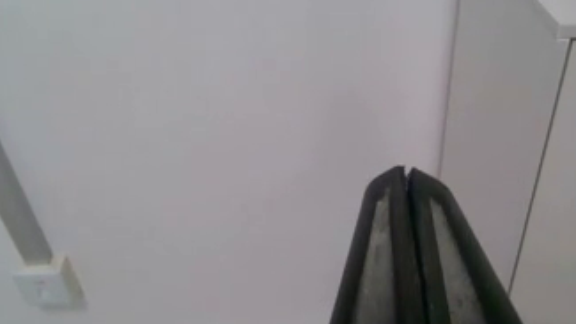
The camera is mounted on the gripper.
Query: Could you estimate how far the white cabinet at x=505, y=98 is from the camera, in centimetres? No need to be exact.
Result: 55 centimetres
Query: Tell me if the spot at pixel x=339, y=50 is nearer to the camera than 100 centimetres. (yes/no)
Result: yes
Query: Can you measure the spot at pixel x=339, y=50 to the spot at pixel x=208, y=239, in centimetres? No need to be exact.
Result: 38 centimetres
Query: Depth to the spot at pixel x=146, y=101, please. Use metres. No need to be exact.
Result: 0.80 metres
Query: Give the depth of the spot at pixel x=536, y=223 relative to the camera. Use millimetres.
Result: 499 millimetres
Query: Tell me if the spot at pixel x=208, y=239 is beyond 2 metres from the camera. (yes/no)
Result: no
